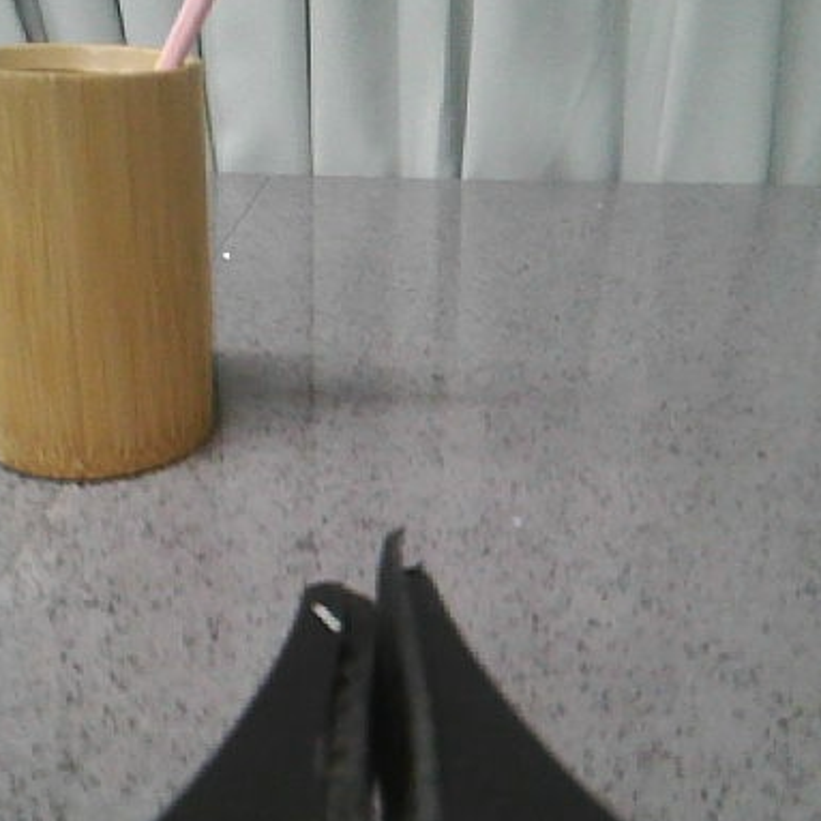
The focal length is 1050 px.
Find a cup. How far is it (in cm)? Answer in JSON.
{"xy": [73, 142], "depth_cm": 30.9}
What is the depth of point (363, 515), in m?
0.333
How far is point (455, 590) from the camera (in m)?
0.296
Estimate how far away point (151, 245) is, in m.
0.331
